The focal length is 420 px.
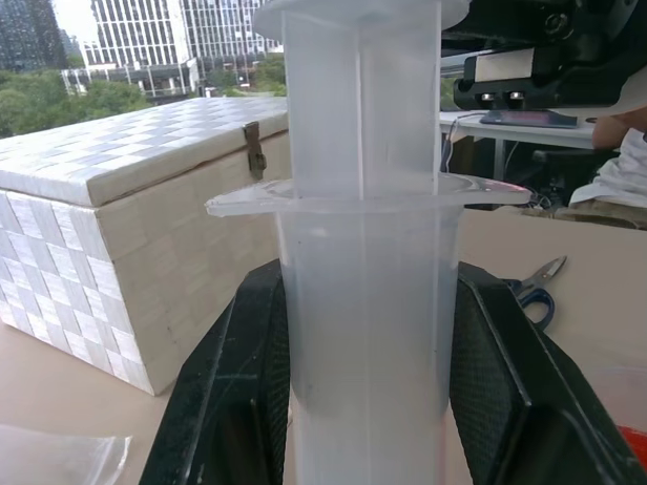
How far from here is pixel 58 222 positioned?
0.28m

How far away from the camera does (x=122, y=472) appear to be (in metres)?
0.25

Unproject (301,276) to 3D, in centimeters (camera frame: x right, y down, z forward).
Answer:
(-0.4, 0.7, 8.0)

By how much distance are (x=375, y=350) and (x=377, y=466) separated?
0.092 ft

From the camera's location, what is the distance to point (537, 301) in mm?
397

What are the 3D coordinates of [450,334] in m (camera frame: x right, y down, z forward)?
(0.025, 0.018, 0.081)

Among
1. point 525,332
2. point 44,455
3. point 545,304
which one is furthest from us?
point 545,304

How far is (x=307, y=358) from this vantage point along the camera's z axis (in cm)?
8.4

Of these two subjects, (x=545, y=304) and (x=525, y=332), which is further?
(x=545, y=304)

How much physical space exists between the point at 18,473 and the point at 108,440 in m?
0.05

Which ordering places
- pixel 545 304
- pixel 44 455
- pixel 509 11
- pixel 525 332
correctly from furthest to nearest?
pixel 545 304
pixel 44 455
pixel 509 11
pixel 525 332

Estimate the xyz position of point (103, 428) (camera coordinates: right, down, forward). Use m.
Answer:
(-0.151, 0.128, 0.280)

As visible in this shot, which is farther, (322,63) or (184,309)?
(184,309)

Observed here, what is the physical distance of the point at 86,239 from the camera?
27.2cm

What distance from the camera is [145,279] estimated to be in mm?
296

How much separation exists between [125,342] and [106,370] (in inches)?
2.08

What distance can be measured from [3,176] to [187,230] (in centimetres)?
13.6

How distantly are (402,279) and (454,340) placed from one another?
1.8 cm

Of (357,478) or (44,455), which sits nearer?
(357,478)

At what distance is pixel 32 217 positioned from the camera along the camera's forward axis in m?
0.30

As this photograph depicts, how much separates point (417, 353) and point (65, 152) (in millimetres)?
348

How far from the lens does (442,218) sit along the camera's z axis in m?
0.07

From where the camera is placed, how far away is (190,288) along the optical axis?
338 millimetres
